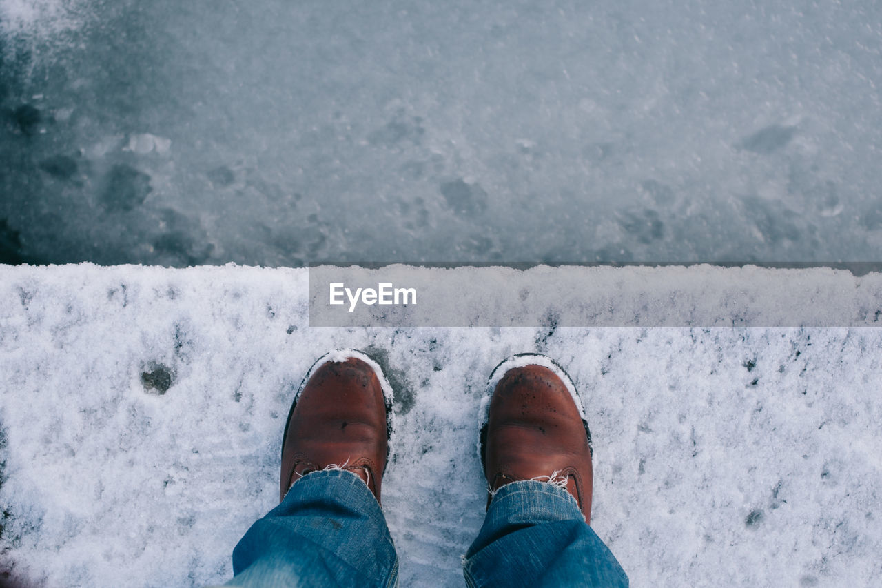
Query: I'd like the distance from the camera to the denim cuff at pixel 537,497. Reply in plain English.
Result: The denim cuff at pixel 537,497 sits 55.8 cm from the camera.
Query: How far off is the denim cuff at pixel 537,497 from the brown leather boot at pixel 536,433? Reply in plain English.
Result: The real-world distance between the brown leather boot at pixel 536,433 and the denim cuff at pixel 537,497 is approximately 6.8 cm.
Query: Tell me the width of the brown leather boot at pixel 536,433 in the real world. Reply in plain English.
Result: The width across the brown leather boot at pixel 536,433 works out to 11.0 cm.
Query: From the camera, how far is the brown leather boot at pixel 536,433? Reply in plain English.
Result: The camera's distance to the brown leather boot at pixel 536,433 comes out to 60.5 cm.
